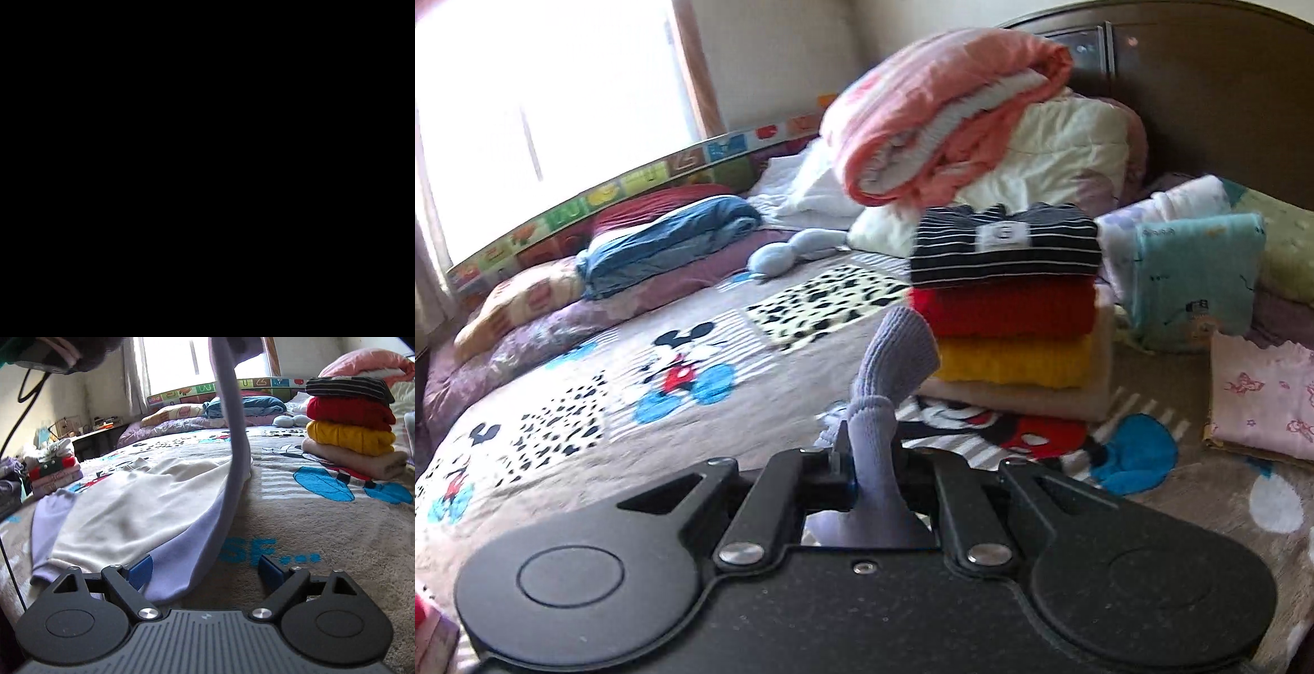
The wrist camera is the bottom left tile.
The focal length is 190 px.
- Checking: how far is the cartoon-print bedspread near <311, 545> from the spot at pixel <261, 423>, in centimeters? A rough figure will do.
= 116
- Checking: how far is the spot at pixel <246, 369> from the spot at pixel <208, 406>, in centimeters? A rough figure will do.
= 74
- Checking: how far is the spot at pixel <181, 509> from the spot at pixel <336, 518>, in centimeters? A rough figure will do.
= 18
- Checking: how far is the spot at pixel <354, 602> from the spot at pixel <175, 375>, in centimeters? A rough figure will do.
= 211
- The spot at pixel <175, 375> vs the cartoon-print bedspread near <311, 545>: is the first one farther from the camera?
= Yes.
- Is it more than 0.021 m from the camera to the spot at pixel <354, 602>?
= Yes.
